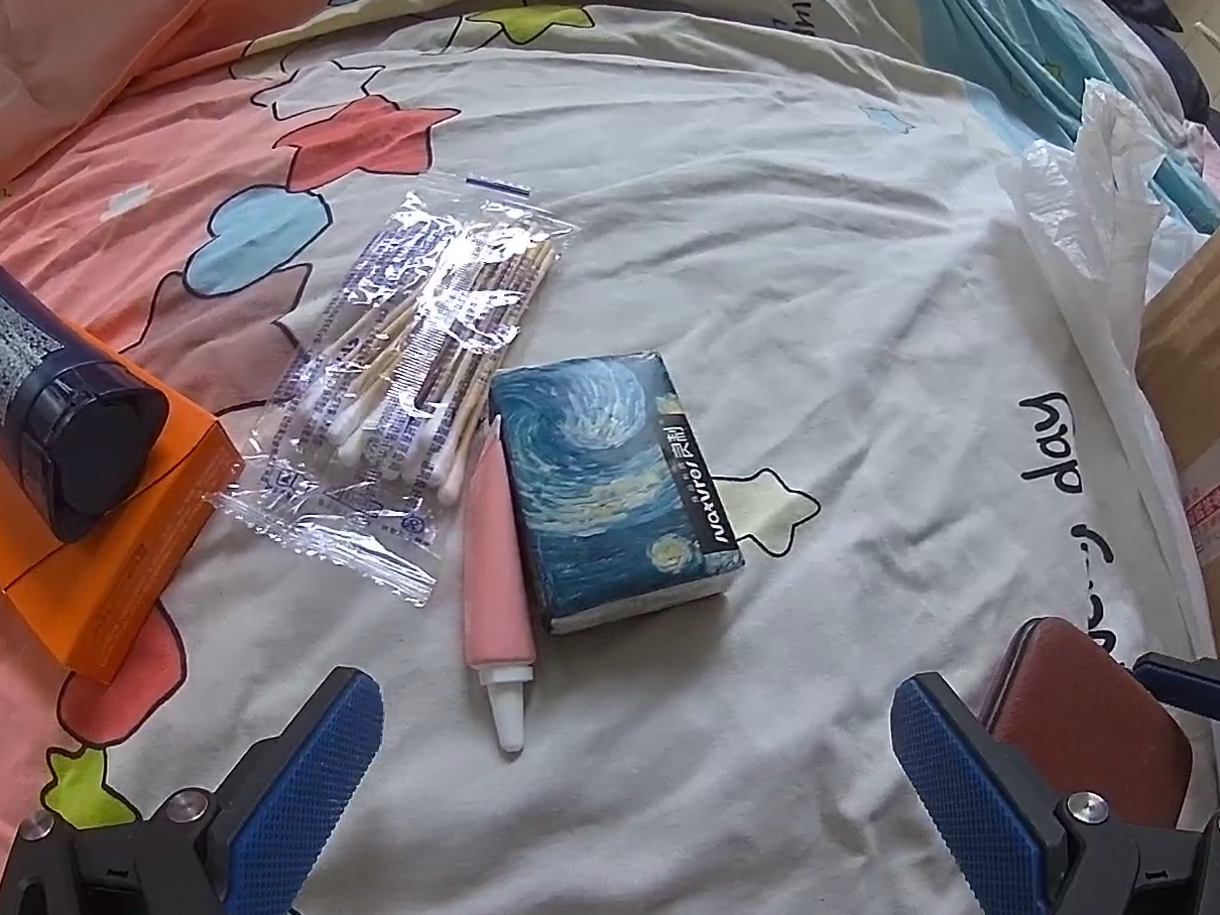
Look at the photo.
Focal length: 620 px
Would a ruler show the starry-print tissue pack as wider than 80 millimetres? Reply YES or NO. -> NO
Camera distance of the pink tube (mm)? Roughly is fine. Number only. -> 135
What's the distance from my viewpoint to the starry-print tissue pack (mm)? Roughly is fine. Number only. -> 137
